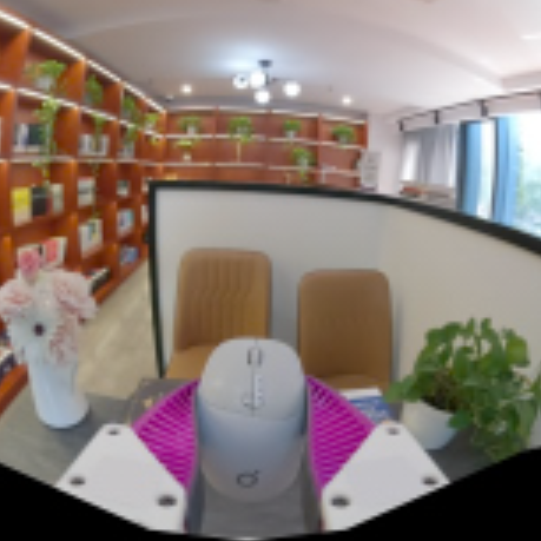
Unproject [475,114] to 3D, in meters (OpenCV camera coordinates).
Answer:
(2.207, -1.595, 2.380)

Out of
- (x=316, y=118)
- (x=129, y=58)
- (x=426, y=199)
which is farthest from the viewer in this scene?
(x=316, y=118)

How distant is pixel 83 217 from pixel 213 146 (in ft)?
8.12

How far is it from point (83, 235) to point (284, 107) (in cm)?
337.1

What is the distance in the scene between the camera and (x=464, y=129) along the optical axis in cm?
279.5

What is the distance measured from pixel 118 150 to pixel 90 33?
1519mm

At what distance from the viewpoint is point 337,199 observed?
4.707ft

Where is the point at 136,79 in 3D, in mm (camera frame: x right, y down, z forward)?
(-1493, -2172, 2774)

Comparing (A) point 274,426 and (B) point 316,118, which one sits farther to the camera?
(B) point 316,118

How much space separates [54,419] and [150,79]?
3.60 metres

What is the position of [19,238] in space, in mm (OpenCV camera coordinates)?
(-1754, -210, 1628)

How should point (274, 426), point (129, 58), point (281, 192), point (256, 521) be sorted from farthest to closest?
point (129, 58) > point (281, 192) > point (256, 521) > point (274, 426)

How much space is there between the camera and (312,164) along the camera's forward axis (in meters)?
4.54

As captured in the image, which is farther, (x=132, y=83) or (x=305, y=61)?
(x=132, y=83)

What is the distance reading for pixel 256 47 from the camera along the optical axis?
6.837ft

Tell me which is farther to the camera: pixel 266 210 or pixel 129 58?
pixel 129 58

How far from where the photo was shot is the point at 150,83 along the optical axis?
3064 millimetres

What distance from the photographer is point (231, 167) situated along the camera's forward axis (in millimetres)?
4488

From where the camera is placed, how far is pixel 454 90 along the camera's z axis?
89.33 inches

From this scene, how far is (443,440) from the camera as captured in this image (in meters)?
0.48

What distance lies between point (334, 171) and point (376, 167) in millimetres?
3277

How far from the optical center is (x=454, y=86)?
218.0cm

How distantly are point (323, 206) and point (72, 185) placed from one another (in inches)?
75.36
